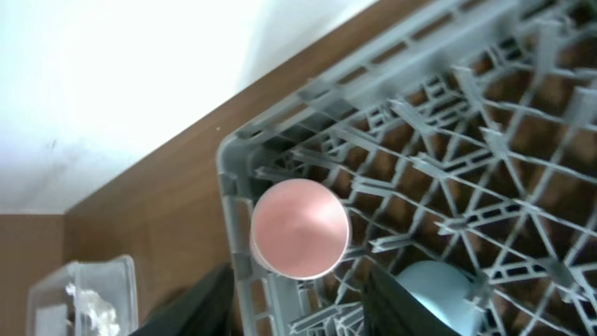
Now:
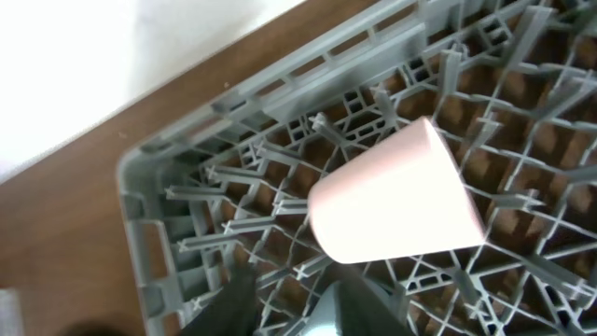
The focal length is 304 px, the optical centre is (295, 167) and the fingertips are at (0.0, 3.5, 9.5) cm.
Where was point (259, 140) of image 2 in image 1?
[340, 128]
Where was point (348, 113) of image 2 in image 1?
[429, 98]
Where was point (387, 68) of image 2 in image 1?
[474, 50]
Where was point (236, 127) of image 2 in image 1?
[318, 115]
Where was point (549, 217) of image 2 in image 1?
out of view
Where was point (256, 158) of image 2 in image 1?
[336, 144]
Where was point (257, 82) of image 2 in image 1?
[341, 70]
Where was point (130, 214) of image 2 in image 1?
[226, 190]
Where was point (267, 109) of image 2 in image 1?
[348, 97]
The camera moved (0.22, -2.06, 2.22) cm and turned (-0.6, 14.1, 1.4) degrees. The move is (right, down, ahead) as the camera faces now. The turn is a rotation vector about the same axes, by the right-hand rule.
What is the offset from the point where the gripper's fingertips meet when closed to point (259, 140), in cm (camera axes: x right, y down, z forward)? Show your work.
In image 1: (340, 128)
Lens distortion: small
Corrected for the turn = (340, 128) rotated by (0.6, -14.1, -1.4) degrees = (264, 125)
Shift in y = 125 - 140 = -15 px
Pixels from centre = 125 - 167 = -42 px
Depth = (focal length · move down - pixels from centre · move ahead) / shift = (304 · (-2.06) - (-42) · 2.22) / (-15) = (-626.24 - (-93.24)) / (-15) = -533 / (-15) = 35.5 cm
Right of the camera = (x - centre x) · depth / focal length = (259 - 295) · 35.5 / 304 = -4.2 cm
Down from the camera = (y - centre y) · depth / focal length = (140 - 167) · 35.5 / 304 = -3.2 cm
Offset = (right, down, depth) - fingertips = (-4.2, -3.2, 35.5) - (0.0, 3.5, 9.5) = (-4.2, -6.7, 26.0) cm
Between the fingers? no
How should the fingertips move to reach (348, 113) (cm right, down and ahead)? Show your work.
In image 1: (429, 98)
Lens distortion: small
Corrected for the turn = (429, 98) rotated by (0.6, -14.1, -1.4) degrees = (346, 98)
Shift in y = 98 - 113 = -15 px
Pixels from centre = 98 - 167 = -69 px
Depth = (focal length · move down - pixels from centre · move ahead) / shift = (304 · (-2.06) - (-69) · 2.22) / (-15) = (-626.24 - (-153.18)) / (-15) = -473.06 / (-15) = 31.5 cm
Right of the camera = (x - centre x) · depth / focal length = (348 - 295) · 31.5 / 304 = 5.5 cm
Down from the camera = (y - centre y) · depth / focal length = (113 - 167) · 31.5 / 304 = -5.6 cm
Offset = (right, down, depth) - fingertips = (5.5, -5.6, 31.5) - (0.0, 3.5, 9.5) = (5.5, -9.1, 22.0) cm
Between the fingers? no
